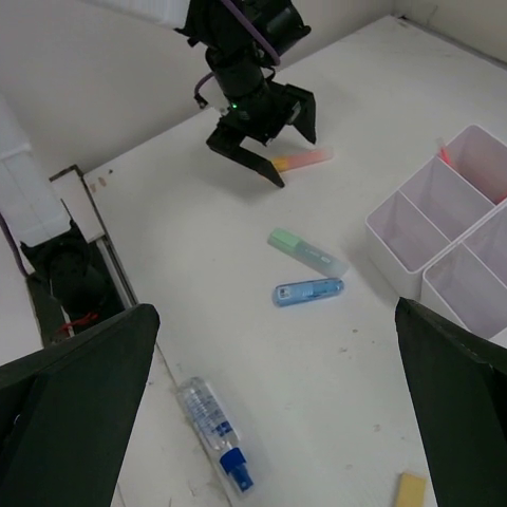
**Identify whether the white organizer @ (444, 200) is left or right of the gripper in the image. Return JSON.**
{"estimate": "right"}

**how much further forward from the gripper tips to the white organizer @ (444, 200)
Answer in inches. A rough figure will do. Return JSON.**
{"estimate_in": 11}

